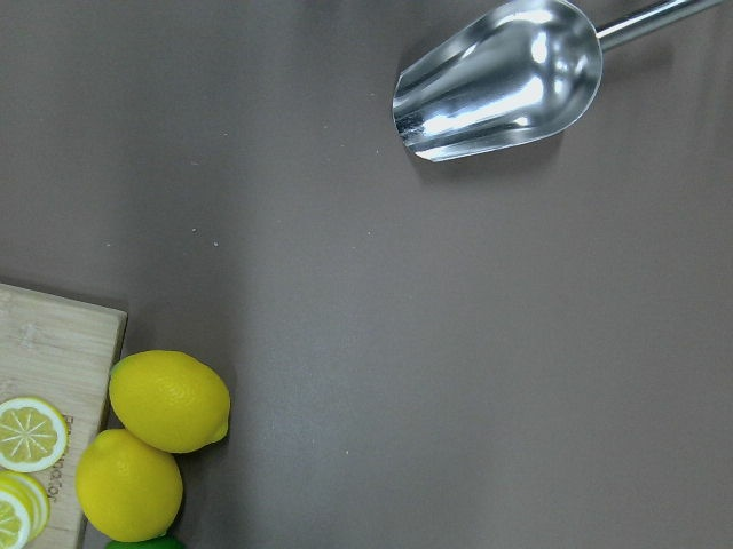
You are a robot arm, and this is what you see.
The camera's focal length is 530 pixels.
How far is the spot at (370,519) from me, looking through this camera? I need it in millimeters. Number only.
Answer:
445
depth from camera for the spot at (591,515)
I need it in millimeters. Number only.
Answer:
461
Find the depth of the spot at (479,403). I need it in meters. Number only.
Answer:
0.441
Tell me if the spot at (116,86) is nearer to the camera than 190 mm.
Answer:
No
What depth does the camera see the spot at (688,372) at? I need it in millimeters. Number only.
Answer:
454
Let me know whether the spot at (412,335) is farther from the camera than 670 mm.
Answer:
No
